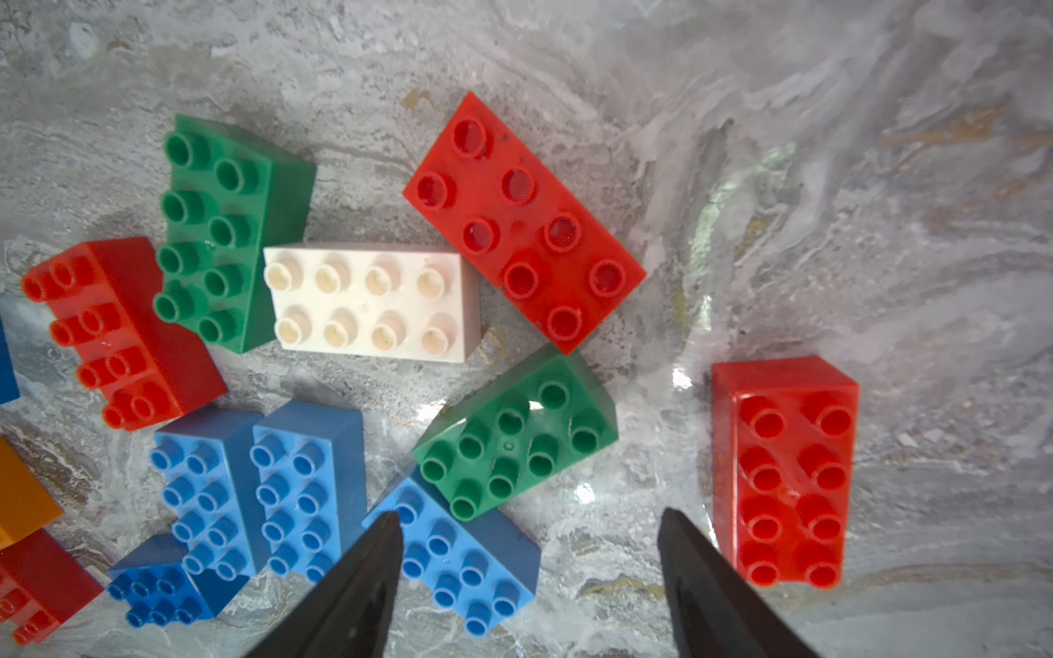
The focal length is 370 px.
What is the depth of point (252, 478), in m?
0.15
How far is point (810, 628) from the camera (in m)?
0.14
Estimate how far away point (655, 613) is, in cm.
15.3
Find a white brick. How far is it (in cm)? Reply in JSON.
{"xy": [392, 298], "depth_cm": 11.1}
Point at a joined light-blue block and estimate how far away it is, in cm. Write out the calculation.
Position in the image: (477, 560)
Endpoints: (390, 486), (521, 607)
Apparent size = √((521 - 390)² + (607 - 486)²) = 178 px
Actual size ≈ 6.2 cm
Distance = focal length × actual size / apparent size = 370 × 6.2 / 178 = 12.9 cm
